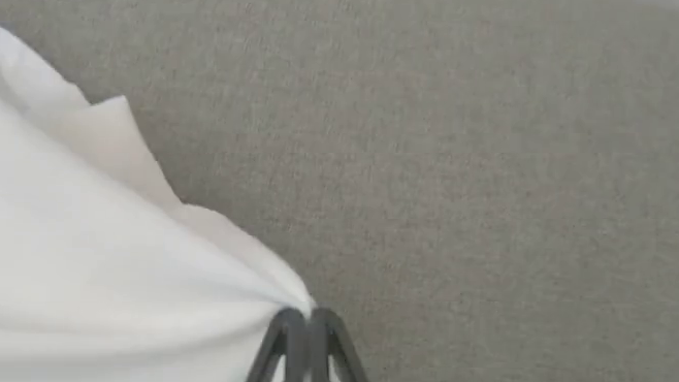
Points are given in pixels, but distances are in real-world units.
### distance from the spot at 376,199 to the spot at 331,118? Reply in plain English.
As the crow flies, the spot at 376,199 to the spot at 331,118 is 0.050m.

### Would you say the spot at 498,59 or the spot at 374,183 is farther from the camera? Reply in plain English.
Given the spot at 498,59 and the spot at 374,183, the farther one from the lens is the spot at 498,59.

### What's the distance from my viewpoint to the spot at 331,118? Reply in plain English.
The range from the camera to the spot at 331,118 is 0.262m.

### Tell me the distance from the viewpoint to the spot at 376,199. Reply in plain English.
In this image, the depth of the spot at 376,199 is roughly 0.242m.

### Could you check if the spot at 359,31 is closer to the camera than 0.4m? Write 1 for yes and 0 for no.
1

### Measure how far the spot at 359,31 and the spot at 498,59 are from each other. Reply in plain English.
The distance separating the spot at 359,31 and the spot at 498,59 is roughly 0.081m.

